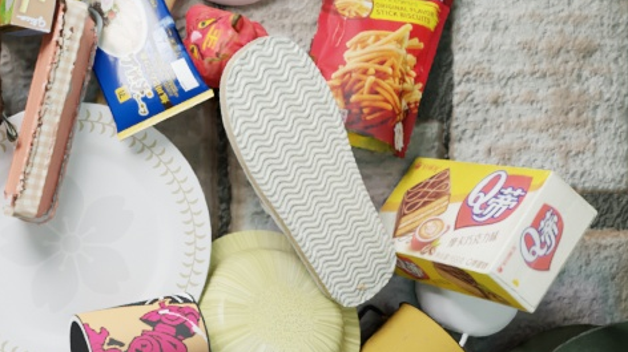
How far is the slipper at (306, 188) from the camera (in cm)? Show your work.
Opposite edges: (243, 47), (373, 296)
Real size across the view ≈ 25.0 cm
Apparent size = √((373 - 243)² + (296 - 47)²) = 281 px
Focal length ≈ 1220 px
Depth = focal length · real size / apparent size = 1220 · 25.0 / 281 = 108.5 cm
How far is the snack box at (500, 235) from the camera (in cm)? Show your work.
Opposite edges: (387, 199), (572, 251)
Real size across the view ≈ 17.6 cm
Apparent size = √((572 - 387)² + (251 - 199)²) = 192 px
Depth = focal length · real size / apparent size = 1220 · 17.6 / 192 = 111.8 cm
